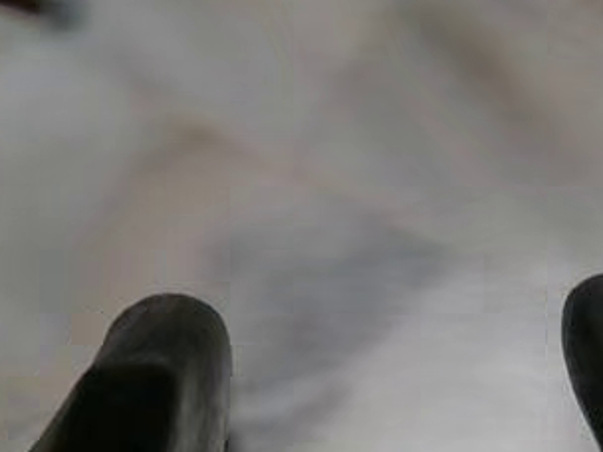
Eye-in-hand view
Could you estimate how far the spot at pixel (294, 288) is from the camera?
Approx. 63.6 centimetres

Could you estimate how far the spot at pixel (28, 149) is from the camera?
Approx. 69.9 centimetres

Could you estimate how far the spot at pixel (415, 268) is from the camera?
Approx. 63.8 centimetres

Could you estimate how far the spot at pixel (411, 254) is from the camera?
Approx. 64.0 centimetres

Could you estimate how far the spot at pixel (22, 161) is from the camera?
Approx. 69.7 centimetres

